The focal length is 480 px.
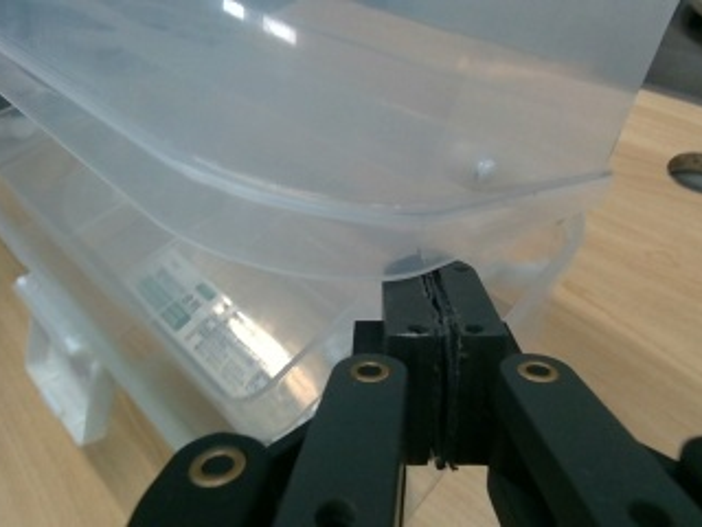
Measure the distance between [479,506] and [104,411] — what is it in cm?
18.0

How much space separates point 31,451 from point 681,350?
1.225ft

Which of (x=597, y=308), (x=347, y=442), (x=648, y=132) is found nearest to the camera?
(x=347, y=442)

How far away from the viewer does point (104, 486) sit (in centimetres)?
26.1

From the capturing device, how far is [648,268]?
11.63 inches

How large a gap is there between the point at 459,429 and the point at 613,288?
261 mm

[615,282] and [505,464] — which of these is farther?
[615,282]

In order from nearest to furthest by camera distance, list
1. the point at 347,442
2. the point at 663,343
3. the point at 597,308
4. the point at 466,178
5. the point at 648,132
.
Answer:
the point at 347,442, the point at 466,178, the point at 663,343, the point at 597,308, the point at 648,132

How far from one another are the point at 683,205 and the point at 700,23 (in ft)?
5.758

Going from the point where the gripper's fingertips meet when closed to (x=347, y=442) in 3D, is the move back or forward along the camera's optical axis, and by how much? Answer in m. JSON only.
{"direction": "back", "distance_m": 0.056}

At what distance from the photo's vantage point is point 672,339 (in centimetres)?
26.2

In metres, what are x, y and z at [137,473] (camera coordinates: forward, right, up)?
(0.263, -0.114, -0.112)

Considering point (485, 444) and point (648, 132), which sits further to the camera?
point (648, 132)

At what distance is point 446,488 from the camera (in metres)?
0.233

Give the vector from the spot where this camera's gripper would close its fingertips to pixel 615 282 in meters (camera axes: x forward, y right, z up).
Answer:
(0.182, 0.152, -0.006)

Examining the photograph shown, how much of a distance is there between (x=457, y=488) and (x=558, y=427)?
0.198m

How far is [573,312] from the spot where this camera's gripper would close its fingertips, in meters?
0.212

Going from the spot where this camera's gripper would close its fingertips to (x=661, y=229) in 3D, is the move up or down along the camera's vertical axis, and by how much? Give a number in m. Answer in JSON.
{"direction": "up", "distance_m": 0.030}

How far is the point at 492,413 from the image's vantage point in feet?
0.243

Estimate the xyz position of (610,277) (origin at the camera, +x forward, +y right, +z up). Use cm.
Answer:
(29.6, 16.8, -0.9)

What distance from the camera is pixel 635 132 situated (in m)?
0.381

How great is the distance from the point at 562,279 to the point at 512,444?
0.261 m

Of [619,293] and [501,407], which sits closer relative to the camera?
[501,407]

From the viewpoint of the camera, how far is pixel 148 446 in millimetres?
271

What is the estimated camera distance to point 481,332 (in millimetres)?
75

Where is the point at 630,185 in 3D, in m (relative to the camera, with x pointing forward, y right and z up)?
(0.344, 0.210, 0.059)

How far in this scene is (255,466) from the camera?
5.6 centimetres
